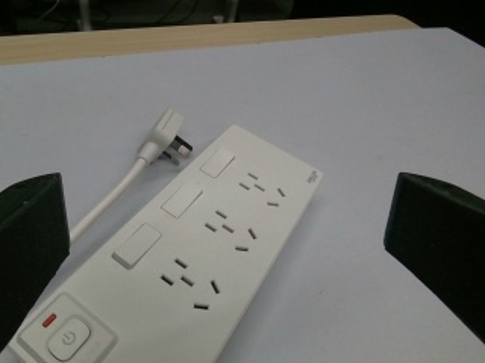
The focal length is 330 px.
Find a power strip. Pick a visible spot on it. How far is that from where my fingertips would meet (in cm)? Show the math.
Where the fingertips would meet: pixel (234, 187), depth ≈ 11.2 cm
Power strip: pixel (149, 304), depth ≈ 17.0 cm
Forward = object depth − fingertip depth = 17.0 − 11.2 = 5.8 cm
Right of the fingertips ≈ -3.9 cm
Down from the fingertips ≈ 6.2 cm
Straight-line distance = √(forward² + right² + down²) = √(5.8² + (-3.9)² + 6.2²) = 9.3 cm
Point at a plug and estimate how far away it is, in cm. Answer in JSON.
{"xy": [162, 141], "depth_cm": 24.4}
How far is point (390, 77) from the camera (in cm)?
42.4
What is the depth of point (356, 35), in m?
0.496
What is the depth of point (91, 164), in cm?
25.8
